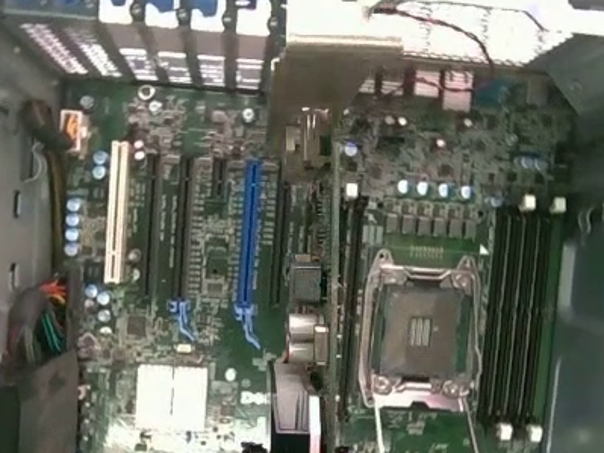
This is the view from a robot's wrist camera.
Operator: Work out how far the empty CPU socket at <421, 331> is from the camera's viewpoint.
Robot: 0.388 m
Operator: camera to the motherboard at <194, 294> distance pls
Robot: 0.373 m
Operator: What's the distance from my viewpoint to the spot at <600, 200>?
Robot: 0.369 m
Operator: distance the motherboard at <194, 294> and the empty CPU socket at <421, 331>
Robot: 0.149 m
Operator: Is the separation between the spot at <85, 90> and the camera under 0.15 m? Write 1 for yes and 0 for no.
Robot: 0
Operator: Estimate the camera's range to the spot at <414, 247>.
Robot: 0.391 m
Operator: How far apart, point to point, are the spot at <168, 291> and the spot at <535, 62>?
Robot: 0.254 m
